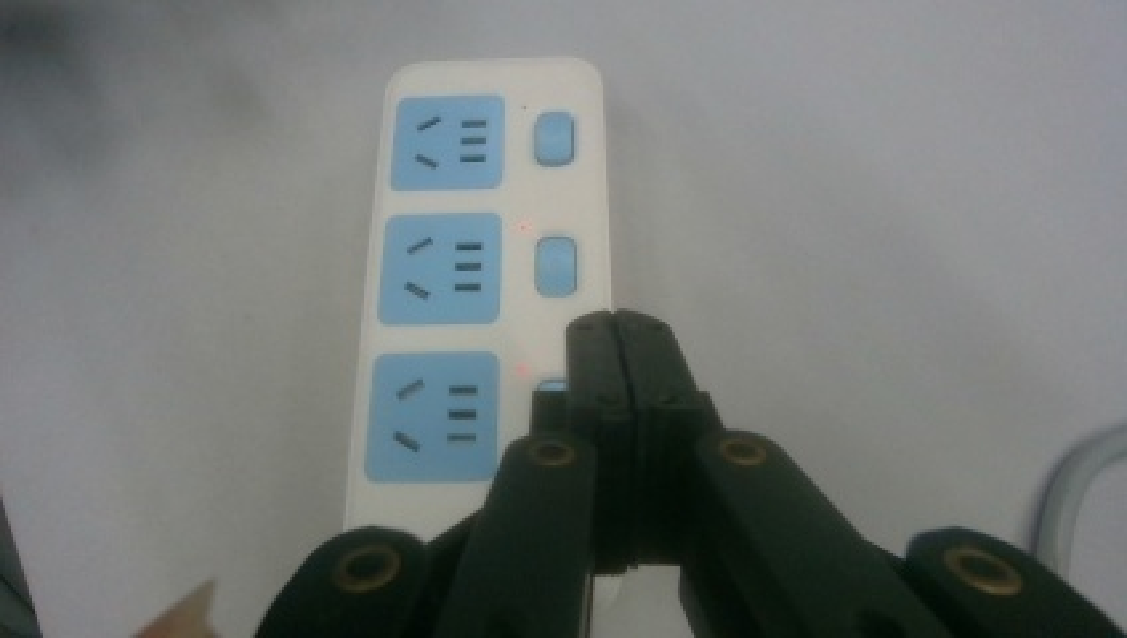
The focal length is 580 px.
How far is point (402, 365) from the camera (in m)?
0.157
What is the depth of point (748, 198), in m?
0.203
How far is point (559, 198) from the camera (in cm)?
17.2
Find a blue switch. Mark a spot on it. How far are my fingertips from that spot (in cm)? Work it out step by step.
Where the fingertips would meet: at (608, 352), depth ≈ 11.2 cm
Blue switch: at (556, 267), depth ≈ 16.5 cm
Forward = object depth - fingertip depth = 16.5 - 11.2 = 5.3 cm
Right of the fingertips ≈ -1.0 cm
Down from the fingertips ≈ -2.1 cm
Straight-line distance = sqrt(forward^2 + right^2 + down^2) = sqrt(5.3^2 + (-1.0)^2 + (-2.1)^2) = 5.8 cm
